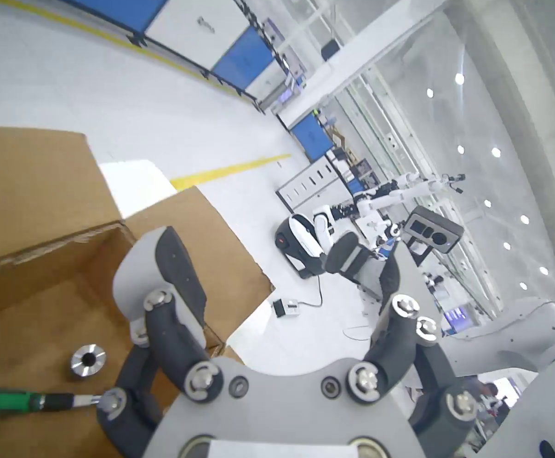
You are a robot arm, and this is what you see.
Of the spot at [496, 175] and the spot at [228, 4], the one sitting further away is the spot at [496, 175].
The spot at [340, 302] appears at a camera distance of 2.89 m.
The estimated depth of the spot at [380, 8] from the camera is 5.60 m.
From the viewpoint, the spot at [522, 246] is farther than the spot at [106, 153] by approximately 4.76 m.
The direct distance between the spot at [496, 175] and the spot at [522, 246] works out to 2.42 m.
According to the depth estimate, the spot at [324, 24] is 6.05 m from the camera.
